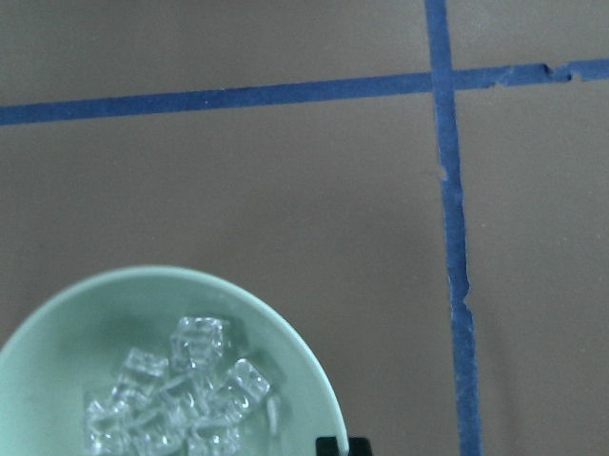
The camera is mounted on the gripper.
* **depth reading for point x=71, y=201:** 21.7 cm
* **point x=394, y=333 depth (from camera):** 20.0 cm
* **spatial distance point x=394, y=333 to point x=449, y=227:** 5.5 cm
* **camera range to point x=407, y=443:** 19.5 cm
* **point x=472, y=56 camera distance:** 20.9 cm
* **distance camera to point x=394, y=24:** 21.3 cm
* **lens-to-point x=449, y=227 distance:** 20.3 cm
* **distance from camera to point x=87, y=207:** 21.7 cm
